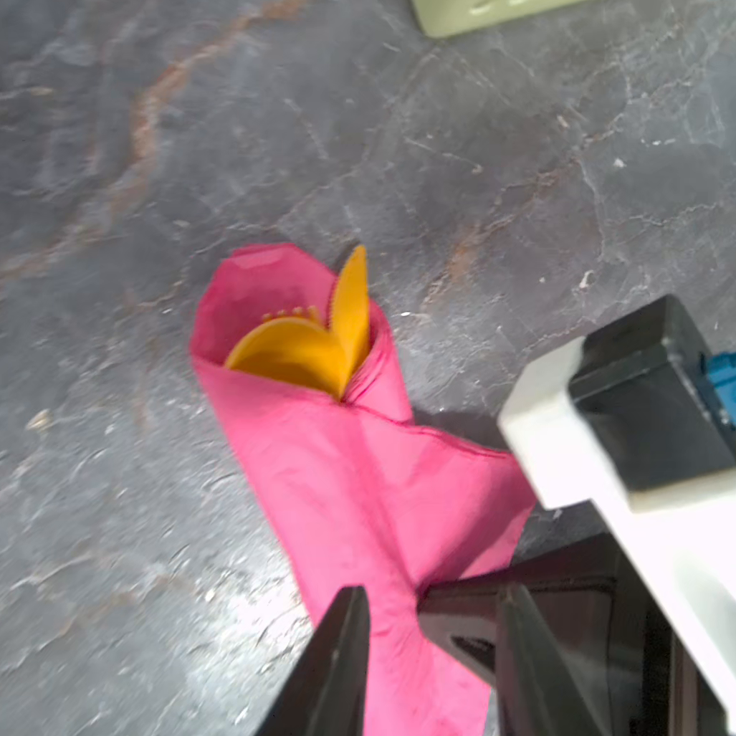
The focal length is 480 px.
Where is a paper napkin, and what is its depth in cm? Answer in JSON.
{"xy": [351, 493], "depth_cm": 16.4}
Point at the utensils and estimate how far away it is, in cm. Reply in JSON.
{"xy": [307, 358], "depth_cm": 16.6}
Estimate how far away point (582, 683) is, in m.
0.133
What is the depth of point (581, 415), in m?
0.106
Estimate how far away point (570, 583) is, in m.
0.156
